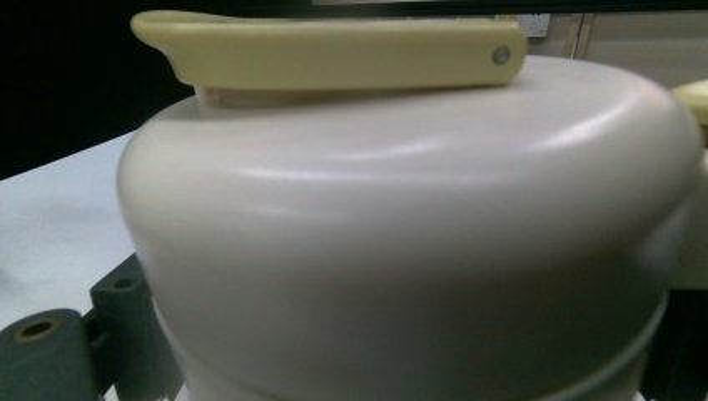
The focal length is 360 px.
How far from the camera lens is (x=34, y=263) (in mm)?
270

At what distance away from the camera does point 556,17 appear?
1283 mm

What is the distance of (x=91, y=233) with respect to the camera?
300mm

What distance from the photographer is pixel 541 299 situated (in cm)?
4.9

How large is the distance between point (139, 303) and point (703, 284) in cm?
9.8

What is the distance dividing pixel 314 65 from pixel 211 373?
0.181ft

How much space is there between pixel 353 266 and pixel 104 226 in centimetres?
33.7

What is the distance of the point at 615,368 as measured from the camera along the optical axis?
2.39 inches

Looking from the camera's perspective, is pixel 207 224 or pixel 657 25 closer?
pixel 207 224

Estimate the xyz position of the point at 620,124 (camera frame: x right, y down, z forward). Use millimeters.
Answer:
(40, -11, 54)

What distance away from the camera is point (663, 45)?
113.6 centimetres

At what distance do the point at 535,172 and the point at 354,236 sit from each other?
26mm

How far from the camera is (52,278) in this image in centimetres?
25.4

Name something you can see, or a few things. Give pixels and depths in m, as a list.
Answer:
- lid (418, 251): 0.046 m

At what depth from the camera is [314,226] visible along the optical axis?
0.05 metres

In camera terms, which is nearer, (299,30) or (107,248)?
(299,30)

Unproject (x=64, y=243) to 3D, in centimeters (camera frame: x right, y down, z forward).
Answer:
(-23.3, 3.5, 29.0)
